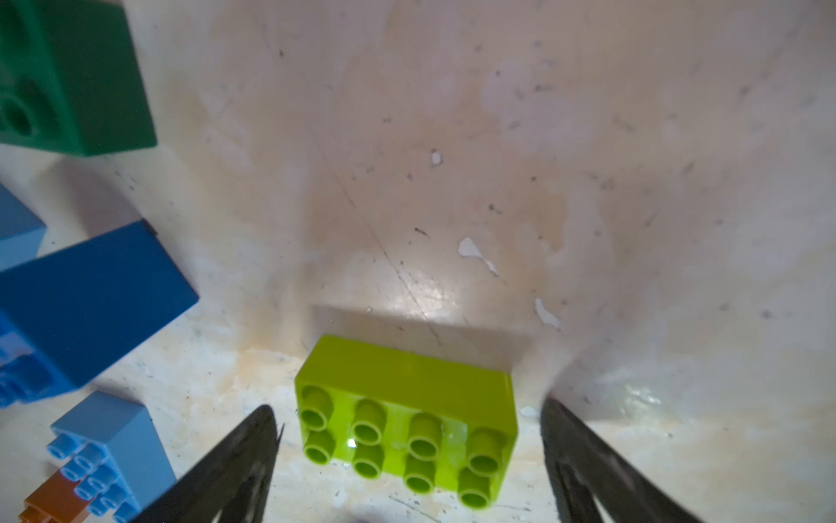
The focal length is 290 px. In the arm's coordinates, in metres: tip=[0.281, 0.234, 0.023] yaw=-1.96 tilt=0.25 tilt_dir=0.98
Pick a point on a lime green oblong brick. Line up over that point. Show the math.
Lime green oblong brick: at (406, 416)
Spot straight below the gripper: (410, 420)
Offset right in the image ≈ 0.001 m
Offset up in the image ≈ 0.012 m
Image right, in the arm's axes = (cos(yaw), sin(yaw)) = (cos(-1.96), sin(-1.96)) = (-0.379, -0.925)
Image up, in the arm's axes = (-sin(yaw), cos(yaw)) = (0.925, -0.379)
Move = offset right × image right + offset up × image up = 0.001 × (-0.379, -0.925) + 0.012 × (0.925, -0.379) = (0.011, -0.005) m
Target = tip + move = (0.281, 0.234) + (0.011, -0.005) = (0.292, 0.229) m
Distance to move = √(0.011² + (-0.005)²) = 0.012 m
Lined up already (within 0.02 m)? 0.012 < 0.02, so yes
